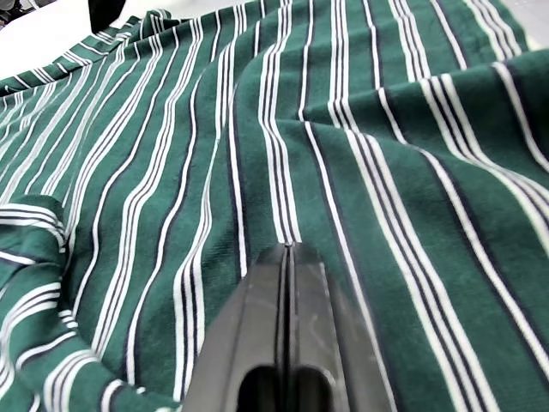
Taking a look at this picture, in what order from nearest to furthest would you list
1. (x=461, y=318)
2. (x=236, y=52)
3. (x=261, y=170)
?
(x=461, y=318)
(x=261, y=170)
(x=236, y=52)

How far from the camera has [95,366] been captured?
99 mm

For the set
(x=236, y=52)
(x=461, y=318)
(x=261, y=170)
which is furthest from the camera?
(x=236, y=52)

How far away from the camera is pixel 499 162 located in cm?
10.1

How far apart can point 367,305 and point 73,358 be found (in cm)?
11.5

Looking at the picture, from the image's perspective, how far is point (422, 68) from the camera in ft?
0.462

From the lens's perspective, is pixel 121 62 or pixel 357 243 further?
pixel 121 62

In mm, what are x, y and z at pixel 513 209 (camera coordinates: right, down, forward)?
(79, -5, 88)

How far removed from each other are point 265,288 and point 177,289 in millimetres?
54

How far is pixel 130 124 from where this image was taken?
0.198 m

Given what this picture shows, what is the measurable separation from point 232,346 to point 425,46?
184mm

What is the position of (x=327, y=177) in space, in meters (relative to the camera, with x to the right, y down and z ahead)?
(0.020, -0.020, 0.113)

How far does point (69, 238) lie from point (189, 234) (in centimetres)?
7.3

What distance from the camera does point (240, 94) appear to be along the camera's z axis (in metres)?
0.164

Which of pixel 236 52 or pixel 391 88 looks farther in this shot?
pixel 236 52

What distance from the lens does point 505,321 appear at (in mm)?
83

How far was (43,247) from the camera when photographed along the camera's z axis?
124 millimetres

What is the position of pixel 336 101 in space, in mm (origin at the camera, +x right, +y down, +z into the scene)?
(33, -72, 152)

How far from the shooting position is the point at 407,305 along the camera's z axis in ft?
0.290

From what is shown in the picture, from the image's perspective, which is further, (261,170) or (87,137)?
(87,137)

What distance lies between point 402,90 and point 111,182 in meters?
0.164

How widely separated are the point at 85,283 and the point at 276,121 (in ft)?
0.426

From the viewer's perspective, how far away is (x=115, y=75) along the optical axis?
0.838ft
